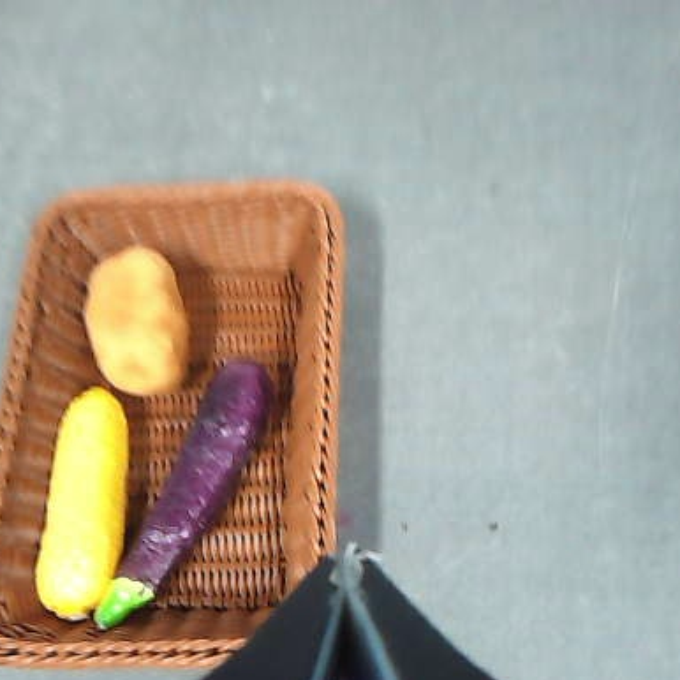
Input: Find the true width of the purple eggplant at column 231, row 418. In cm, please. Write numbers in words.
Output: Three centimetres
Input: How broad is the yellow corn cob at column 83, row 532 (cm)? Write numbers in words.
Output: Four centimetres
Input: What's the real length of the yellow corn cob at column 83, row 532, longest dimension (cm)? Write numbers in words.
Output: Thirteen centimetres
